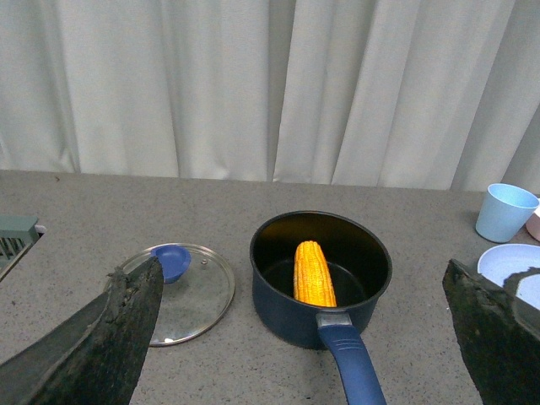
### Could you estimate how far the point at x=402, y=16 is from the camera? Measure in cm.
53.2 cm

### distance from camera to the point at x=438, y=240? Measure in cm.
58.1 cm

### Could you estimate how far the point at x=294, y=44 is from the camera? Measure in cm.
54.6 cm

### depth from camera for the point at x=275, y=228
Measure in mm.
458 mm

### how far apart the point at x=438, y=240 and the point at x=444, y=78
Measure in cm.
29.2 cm

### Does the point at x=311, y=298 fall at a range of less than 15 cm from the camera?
no

